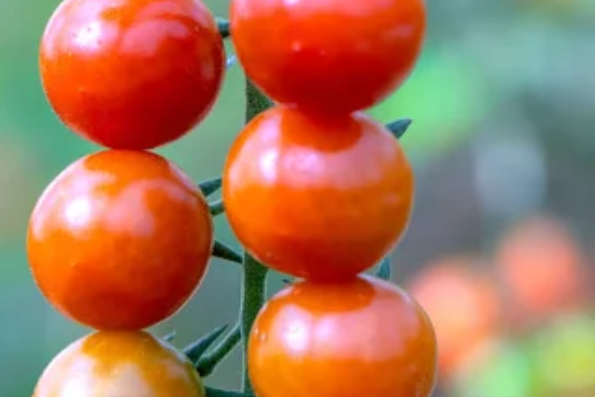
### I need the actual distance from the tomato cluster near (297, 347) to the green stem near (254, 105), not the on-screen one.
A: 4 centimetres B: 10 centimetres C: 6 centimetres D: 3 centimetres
A

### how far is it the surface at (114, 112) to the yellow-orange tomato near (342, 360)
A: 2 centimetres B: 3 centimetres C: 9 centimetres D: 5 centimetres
D

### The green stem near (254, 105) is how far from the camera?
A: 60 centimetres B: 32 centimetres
B

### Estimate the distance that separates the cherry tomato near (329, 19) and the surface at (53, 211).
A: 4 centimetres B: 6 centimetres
B

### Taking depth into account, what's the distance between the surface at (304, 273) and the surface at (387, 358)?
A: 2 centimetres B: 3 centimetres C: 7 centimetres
A

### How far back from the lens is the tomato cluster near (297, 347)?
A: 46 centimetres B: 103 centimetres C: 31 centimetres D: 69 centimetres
C

